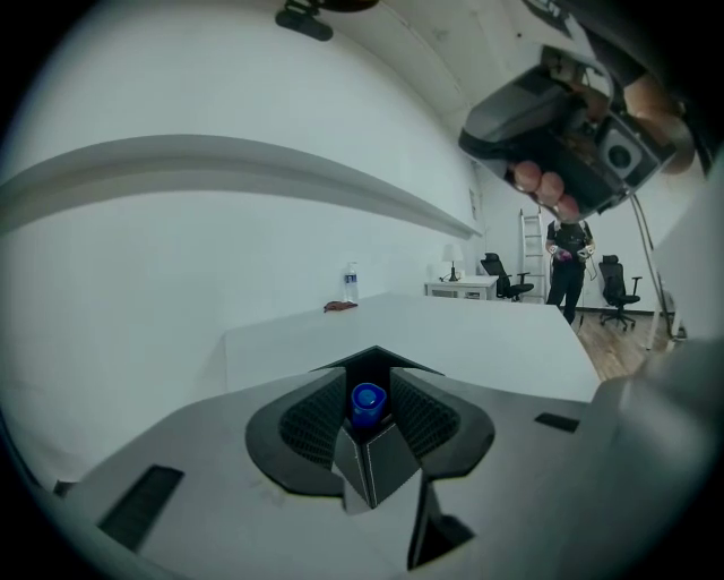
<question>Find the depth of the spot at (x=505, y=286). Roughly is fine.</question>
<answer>Looks like 220 centimetres.</answer>
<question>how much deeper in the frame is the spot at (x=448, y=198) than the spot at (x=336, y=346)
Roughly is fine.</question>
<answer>It's 104 centimetres deeper.</answer>
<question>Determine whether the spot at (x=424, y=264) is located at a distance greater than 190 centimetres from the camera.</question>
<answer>No</answer>
